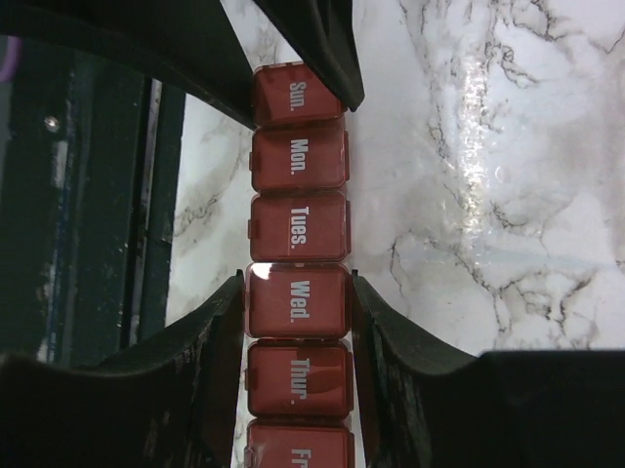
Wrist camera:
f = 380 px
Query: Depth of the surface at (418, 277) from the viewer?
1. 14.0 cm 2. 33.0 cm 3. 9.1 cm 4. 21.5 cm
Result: 4
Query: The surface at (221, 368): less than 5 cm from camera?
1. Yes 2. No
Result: 2
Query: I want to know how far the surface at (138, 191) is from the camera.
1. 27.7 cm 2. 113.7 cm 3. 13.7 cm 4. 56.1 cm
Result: 1
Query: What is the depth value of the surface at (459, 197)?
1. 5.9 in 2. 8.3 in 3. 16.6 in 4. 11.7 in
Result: 2
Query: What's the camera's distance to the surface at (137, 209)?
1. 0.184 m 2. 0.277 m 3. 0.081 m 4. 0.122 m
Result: 2
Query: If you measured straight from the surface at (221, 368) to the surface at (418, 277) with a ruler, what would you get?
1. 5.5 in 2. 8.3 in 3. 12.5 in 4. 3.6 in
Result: 1
